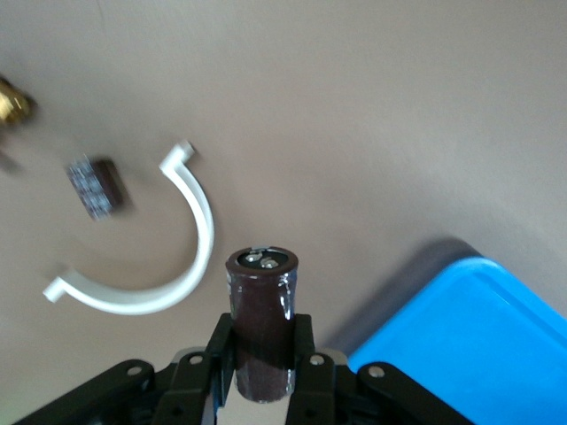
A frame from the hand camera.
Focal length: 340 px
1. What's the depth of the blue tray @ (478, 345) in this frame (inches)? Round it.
15
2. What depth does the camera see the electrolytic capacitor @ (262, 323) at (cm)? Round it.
13
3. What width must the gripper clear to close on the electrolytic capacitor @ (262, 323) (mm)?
25
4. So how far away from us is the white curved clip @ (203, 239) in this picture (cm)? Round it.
30
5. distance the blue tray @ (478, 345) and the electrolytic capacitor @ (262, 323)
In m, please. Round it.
0.34
